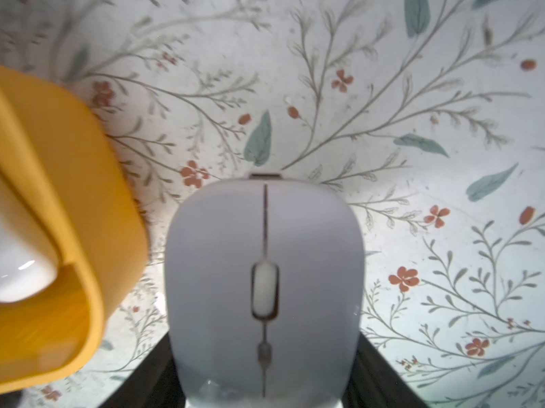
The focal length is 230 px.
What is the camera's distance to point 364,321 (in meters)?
0.180

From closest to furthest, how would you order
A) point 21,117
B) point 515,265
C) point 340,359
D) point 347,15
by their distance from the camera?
point 340,359, point 21,117, point 347,15, point 515,265

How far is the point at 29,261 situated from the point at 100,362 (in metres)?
0.109

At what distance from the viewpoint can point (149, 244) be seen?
173 millimetres

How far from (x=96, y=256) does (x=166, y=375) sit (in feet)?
0.227

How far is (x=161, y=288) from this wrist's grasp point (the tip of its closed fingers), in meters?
0.123

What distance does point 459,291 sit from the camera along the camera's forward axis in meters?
0.170

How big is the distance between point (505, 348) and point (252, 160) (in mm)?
229

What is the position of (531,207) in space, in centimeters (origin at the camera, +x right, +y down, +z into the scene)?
(16.7, 0.2, 15.2)

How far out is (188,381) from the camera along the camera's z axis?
0.070 metres

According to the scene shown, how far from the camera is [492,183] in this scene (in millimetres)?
150

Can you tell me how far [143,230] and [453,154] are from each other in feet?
0.686

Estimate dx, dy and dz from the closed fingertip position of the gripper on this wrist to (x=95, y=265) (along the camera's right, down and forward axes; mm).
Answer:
(-81, -22, 10)

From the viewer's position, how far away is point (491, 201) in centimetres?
15.3

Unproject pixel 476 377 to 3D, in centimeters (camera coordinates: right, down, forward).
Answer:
(16.0, 12.7, 18.6)

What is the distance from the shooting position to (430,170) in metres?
0.150

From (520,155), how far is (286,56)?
0.510 ft

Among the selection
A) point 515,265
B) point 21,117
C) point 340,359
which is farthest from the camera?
point 515,265

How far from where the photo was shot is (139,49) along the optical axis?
0.464 ft

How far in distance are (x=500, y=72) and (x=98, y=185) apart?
0.236 meters

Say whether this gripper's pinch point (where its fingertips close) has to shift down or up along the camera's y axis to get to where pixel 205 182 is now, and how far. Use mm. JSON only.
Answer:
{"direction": "up", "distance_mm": 63}

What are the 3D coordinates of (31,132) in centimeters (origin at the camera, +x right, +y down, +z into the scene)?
(-10.2, -2.8, 9.4)

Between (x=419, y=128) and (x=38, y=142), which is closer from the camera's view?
(x=38, y=142)

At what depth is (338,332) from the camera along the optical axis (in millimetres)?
69

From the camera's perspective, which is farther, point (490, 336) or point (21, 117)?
point (490, 336)

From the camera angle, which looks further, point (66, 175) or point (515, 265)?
point (515, 265)

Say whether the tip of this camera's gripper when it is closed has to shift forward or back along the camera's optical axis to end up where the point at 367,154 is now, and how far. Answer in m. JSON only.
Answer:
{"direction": "forward", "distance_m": 0.054}
